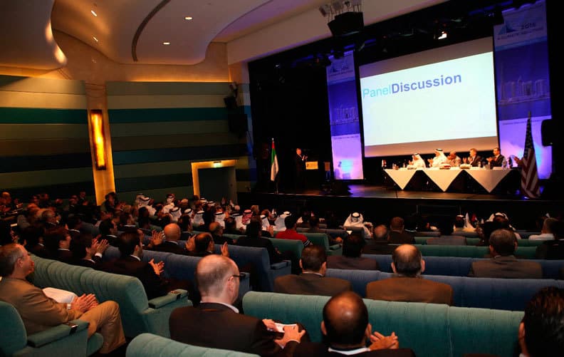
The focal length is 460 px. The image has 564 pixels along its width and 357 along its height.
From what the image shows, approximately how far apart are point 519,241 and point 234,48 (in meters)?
11.5

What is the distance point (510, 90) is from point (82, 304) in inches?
385

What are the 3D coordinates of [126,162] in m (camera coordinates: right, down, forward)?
(-4.47, -0.47, 13.27)

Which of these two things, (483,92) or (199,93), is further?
(199,93)

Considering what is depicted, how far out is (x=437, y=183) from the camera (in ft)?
33.9

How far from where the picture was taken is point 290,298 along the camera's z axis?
2.53 meters

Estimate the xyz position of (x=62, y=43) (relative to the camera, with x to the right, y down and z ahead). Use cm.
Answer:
(-588, -362, 1235)

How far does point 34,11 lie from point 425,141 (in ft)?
29.0

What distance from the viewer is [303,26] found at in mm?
12219

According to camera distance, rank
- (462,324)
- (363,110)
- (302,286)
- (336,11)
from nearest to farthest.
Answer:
(462,324) → (302,286) → (336,11) → (363,110)

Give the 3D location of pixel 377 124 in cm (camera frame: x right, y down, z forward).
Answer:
(261, -147, 1258)

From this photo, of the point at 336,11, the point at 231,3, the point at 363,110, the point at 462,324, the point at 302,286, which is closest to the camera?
the point at 462,324

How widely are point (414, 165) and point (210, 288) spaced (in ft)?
30.4

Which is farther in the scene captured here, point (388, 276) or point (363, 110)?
point (363, 110)

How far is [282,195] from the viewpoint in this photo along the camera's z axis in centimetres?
1255

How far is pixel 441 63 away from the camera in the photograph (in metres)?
11.1

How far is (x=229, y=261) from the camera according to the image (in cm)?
232

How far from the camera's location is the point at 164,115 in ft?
45.3

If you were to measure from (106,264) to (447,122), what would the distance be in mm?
9228

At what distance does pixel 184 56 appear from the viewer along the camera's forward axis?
1307 centimetres

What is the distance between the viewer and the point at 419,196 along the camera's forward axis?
9766 mm

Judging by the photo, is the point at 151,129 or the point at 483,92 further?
the point at 151,129

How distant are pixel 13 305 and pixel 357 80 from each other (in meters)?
11.4
